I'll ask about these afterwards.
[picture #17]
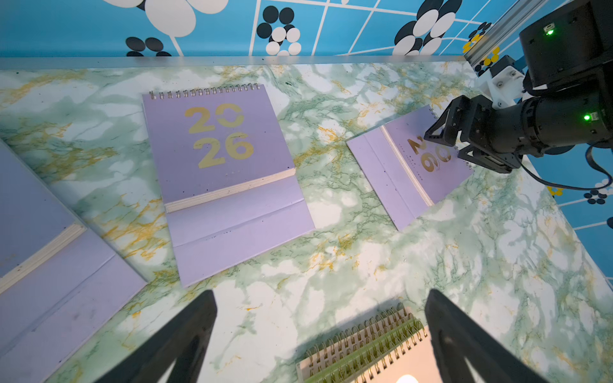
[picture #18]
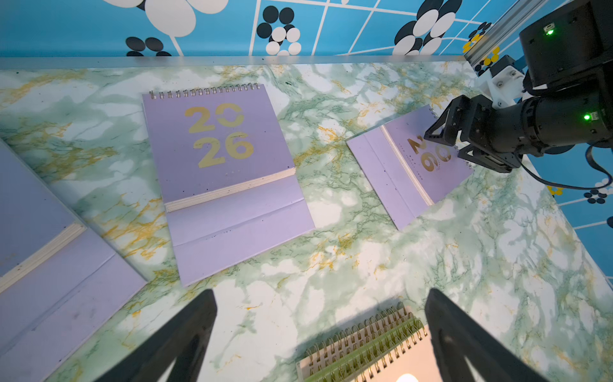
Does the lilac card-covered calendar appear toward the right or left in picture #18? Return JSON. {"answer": "right"}
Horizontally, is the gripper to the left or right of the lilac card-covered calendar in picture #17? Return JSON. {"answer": "left"}
